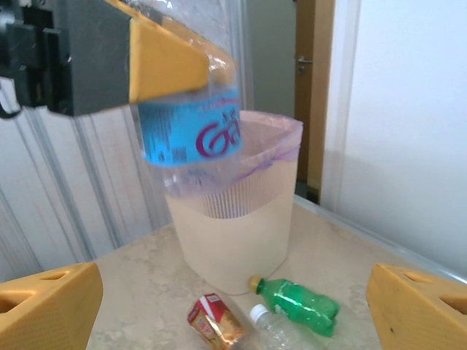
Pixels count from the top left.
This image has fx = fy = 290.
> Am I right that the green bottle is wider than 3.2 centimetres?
Yes
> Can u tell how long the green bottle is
16 centimetres
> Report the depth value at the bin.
49 centimetres
